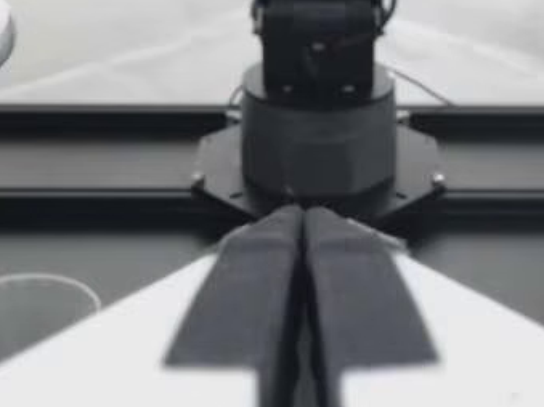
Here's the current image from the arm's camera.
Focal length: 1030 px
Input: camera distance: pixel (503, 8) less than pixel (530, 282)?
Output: no
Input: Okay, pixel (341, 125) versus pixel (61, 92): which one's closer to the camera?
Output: pixel (341, 125)
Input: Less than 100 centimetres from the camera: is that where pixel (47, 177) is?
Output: yes
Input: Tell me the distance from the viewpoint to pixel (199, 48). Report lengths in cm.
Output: 95.0
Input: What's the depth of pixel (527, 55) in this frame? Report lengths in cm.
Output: 95.4
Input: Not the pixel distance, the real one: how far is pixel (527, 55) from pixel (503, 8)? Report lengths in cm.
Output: 5.2
